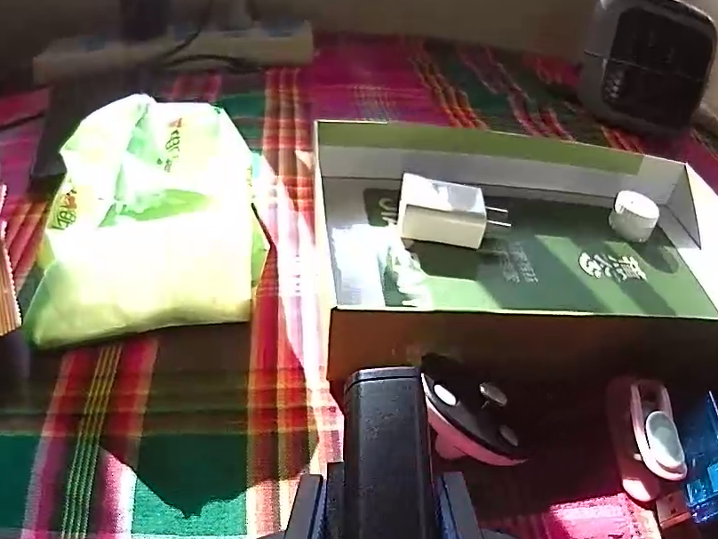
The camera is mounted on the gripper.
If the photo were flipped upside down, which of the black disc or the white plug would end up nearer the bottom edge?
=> the white plug
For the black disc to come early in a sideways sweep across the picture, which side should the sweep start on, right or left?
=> right
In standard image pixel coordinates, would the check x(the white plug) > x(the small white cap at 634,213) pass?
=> no
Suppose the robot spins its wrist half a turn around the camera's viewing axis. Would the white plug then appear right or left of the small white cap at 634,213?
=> right
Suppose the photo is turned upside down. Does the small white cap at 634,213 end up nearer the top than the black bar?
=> no
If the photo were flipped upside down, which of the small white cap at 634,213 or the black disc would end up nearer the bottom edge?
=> the small white cap
